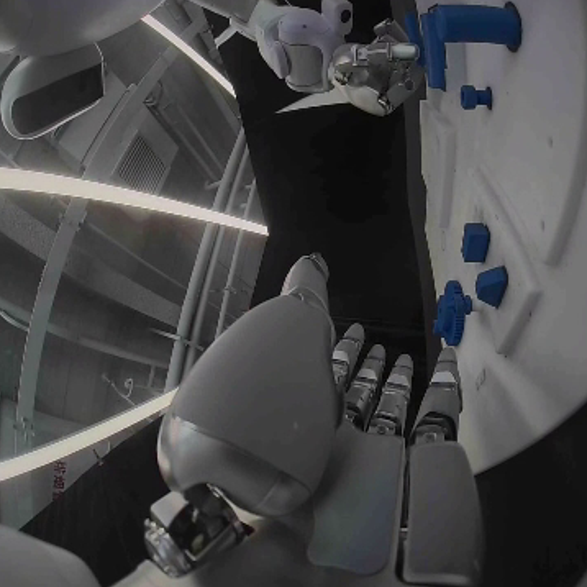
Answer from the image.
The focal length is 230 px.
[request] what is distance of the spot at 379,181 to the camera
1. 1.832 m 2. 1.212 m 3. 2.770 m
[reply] 2
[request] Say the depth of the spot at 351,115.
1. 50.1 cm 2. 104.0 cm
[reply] 2
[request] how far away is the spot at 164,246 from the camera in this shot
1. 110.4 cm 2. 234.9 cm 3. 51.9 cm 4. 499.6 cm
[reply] 2
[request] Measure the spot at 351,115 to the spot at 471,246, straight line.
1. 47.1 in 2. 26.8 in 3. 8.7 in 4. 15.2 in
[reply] 1
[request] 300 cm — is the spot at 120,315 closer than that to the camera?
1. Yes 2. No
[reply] 1
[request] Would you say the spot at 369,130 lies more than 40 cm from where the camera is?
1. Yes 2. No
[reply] 1
